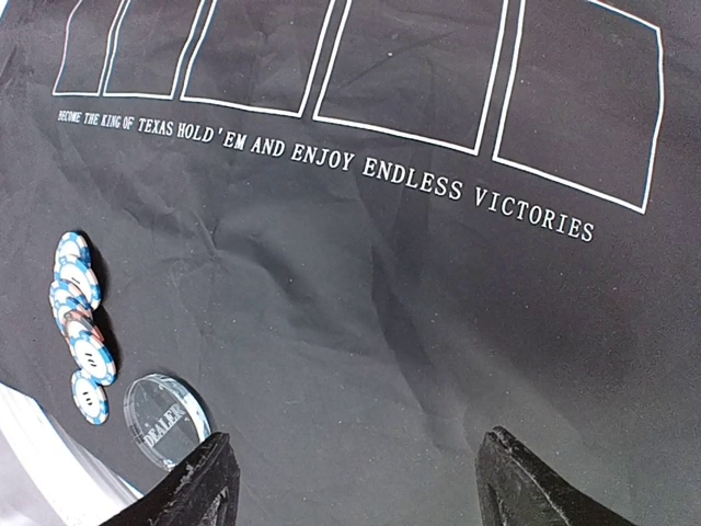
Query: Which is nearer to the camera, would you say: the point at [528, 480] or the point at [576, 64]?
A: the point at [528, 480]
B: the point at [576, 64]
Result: A
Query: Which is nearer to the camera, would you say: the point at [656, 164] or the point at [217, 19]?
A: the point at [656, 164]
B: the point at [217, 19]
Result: A
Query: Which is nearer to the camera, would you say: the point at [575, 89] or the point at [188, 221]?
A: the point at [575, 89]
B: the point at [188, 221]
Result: A
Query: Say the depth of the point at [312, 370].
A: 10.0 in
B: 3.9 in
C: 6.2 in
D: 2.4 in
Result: C
